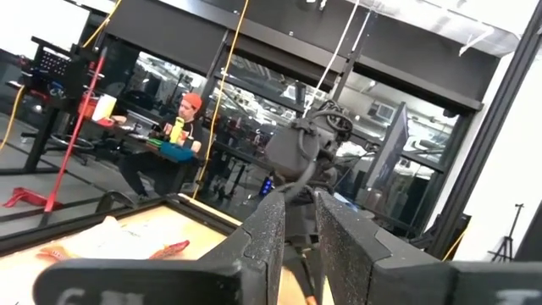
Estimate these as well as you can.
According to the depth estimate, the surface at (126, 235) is 0.46m from the camera.
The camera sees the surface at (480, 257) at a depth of 3.15m.
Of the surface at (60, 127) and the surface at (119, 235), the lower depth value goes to the surface at (119, 235).
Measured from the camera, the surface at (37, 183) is 2.19m away.
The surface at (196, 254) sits 0.58m from the camera.
